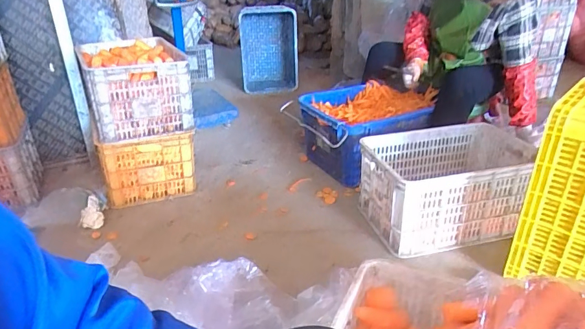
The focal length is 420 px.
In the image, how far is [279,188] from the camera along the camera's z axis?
171.8cm

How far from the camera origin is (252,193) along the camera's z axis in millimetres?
1710

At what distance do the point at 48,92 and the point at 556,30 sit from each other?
2.666m

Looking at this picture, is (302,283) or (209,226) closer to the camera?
(302,283)

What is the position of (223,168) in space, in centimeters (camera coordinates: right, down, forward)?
(-30.6, 1.6, 185.5)

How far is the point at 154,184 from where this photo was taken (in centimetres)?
159.2

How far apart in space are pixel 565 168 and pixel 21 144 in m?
1.820

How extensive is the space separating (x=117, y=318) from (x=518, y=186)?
1.286 m

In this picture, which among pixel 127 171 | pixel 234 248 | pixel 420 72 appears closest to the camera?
pixel 234 248

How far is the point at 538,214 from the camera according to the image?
1092mm

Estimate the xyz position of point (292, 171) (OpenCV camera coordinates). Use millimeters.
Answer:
(-1, 29, 1788)

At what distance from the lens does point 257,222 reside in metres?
1.545

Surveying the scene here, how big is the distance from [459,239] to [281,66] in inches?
68.20

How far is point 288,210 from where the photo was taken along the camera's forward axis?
1595 mm

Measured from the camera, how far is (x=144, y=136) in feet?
4.917

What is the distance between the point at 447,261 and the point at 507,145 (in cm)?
54.7

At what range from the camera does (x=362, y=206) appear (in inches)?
59.55

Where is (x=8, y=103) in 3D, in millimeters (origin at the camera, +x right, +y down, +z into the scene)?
(-1059, -228, 1561)

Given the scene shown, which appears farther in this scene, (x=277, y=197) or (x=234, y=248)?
(x=277, y=197)

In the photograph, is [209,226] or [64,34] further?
[64,34]

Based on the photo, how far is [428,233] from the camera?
1.307 metres

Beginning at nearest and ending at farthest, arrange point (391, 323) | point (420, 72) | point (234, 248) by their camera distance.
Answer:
point (391, 323), point (234, 248), point (420, 72)

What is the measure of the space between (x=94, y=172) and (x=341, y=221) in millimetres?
1167
